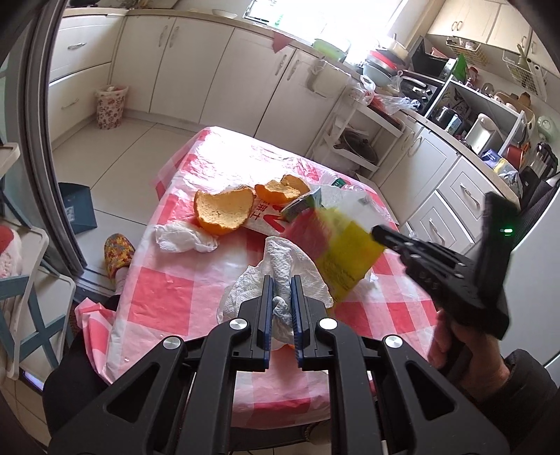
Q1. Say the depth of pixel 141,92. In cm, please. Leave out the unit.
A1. 94.9

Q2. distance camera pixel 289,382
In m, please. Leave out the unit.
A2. 0.158

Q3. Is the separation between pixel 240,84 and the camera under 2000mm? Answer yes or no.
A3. yes

